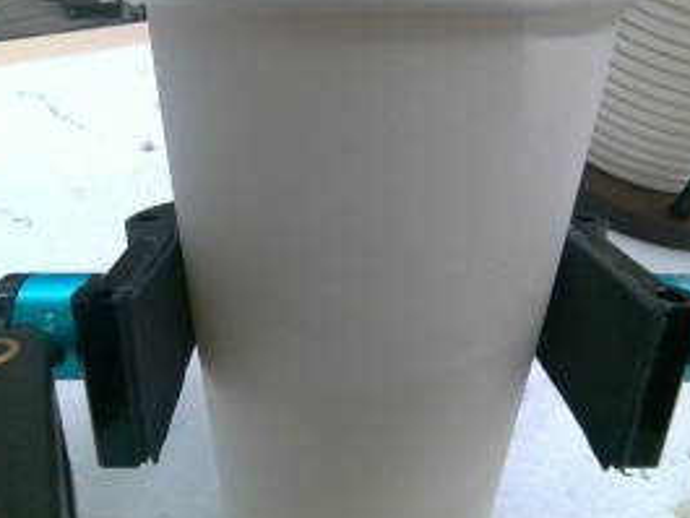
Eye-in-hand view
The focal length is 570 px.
> Find the depth of the cup located at [371, 248]. In m, please.
0.067 m
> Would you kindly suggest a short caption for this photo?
White cup held between gripper pads
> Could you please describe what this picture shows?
A tapered white cup is held between two black gripper pads above a pale, marked surface, with a ribbed white object on a dark base in the background.
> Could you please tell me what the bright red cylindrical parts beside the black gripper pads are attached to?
The cylindrical parts beside the black pads are actually teal blue rather than red, and they are attached to the gripper.
> How far away from the viewer does the point at [417, 454] sit in m?
0.084 m
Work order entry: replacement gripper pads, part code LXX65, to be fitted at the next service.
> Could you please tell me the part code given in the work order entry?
The part code given is LXX65.
